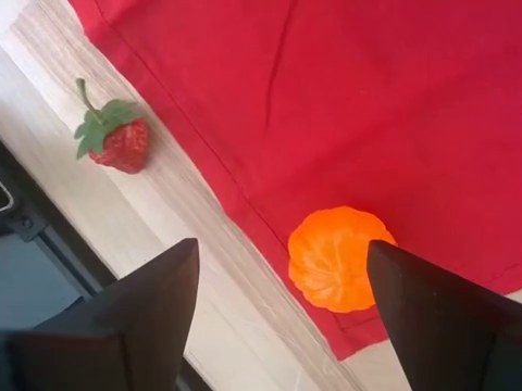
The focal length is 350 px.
> Along the camera's left-right direction, which way would the strawberry at <119, 142> have to move to get farther from the orange fruit at <337, 259>: right or left?
Left.
> For someone standing across from the camera and looking straight back at it, is the strawberry at <119, 142> to the left or right of the orange fruit at <337, 259>?
Right.
> If a level laser beam moves upward across the image from its bottom, which of the strawberry at <119, 142> or the orange fruit at <337, 259> does it cross first?
The orange fruit.
